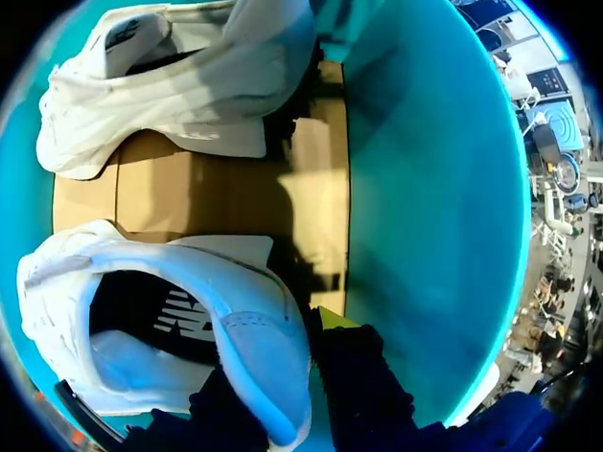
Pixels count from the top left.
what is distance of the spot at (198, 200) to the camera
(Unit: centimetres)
14 centimetres
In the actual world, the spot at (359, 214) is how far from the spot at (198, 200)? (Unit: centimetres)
12 centimetres
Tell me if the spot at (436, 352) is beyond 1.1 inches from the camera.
Yes
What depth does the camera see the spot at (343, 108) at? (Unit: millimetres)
157 millimetres
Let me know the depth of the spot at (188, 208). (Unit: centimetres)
14 centimetres
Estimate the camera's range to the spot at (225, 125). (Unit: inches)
4 inches
